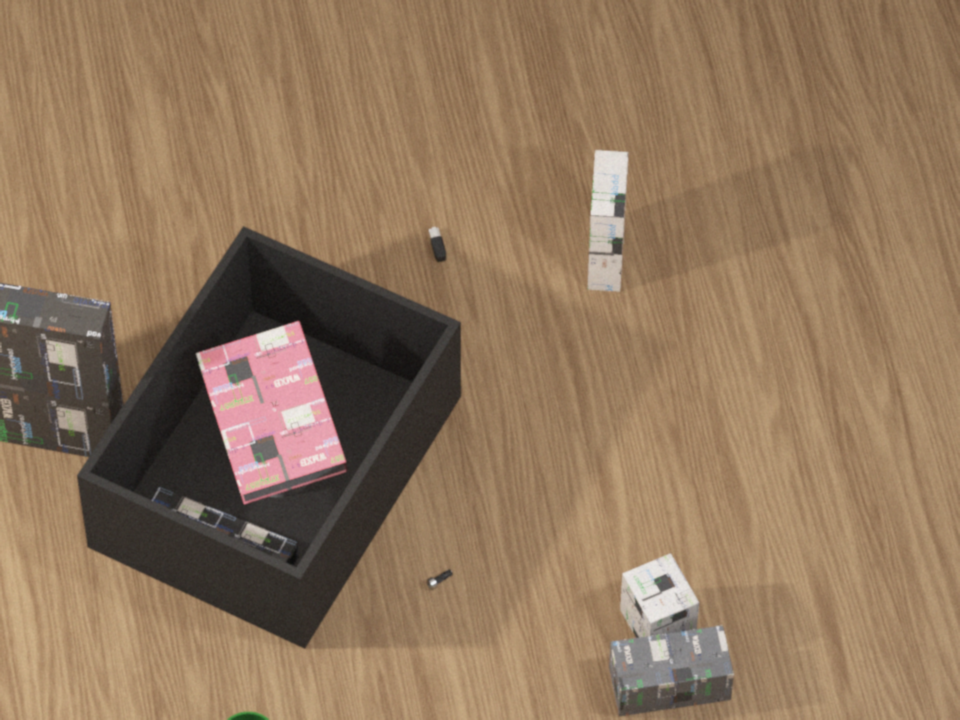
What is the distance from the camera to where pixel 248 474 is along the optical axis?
5.13 metres

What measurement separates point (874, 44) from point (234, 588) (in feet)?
3.85

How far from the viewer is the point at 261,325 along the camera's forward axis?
540.4cm

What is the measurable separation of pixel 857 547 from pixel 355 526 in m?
0.61

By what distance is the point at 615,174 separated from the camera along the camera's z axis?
5.33 metres

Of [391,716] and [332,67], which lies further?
[332,67]

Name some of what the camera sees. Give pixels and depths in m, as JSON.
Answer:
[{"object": "box", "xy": [671, 670], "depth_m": 5.074}]

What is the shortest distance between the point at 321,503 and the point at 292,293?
0.876ft

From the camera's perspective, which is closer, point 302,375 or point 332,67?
point 302,375

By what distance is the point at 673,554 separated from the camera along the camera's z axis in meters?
5.23

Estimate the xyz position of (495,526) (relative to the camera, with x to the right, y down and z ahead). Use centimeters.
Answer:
(1.9, 20.2, 525.3)

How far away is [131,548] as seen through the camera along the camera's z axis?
5.18 meters

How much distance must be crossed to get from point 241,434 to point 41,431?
0.28m

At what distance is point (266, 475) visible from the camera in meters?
5.13

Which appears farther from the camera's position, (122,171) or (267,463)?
(122,171)

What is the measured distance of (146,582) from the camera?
17.095ft

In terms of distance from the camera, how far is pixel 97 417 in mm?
5217

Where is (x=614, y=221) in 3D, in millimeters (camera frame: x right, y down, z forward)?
(165, -170, 5304)
